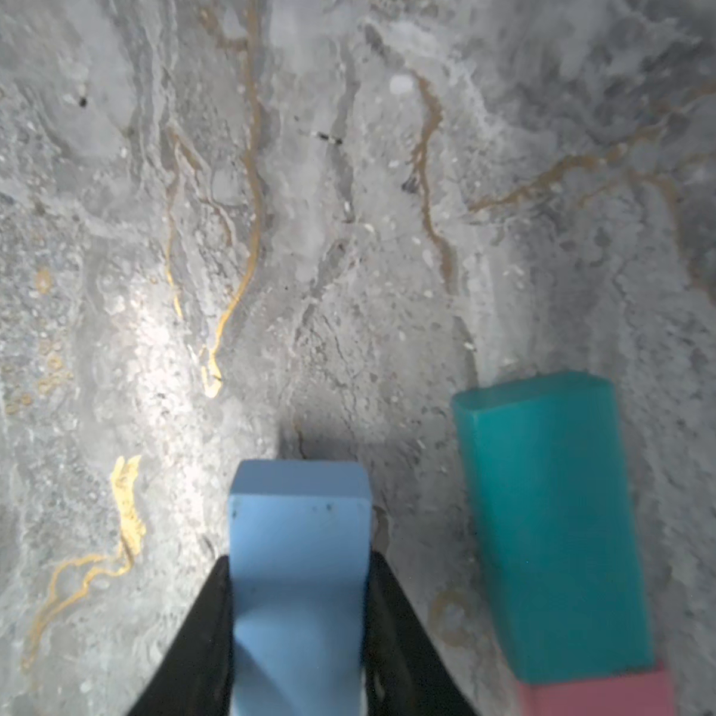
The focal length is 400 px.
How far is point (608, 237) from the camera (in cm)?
9.1
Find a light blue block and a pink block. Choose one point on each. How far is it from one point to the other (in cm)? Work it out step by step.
Light blue block: pixel (298, 508), depth ≈ 7.6 cm
Pink block: pixel (596, 687), depth ≈ 8.8 cm
Gap in the image plane ≈ 7.8 cm
Depth gap = 8.8 - 7.6 = 1.2 cm
Total distance = √(gap in the image plane² + depth gap²) = √(7.8² + 1.2²) = 7.9 cm
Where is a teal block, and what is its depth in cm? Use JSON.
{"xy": [552, 528], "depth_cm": 8.4}
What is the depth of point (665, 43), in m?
0.09
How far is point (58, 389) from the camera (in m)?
0.11
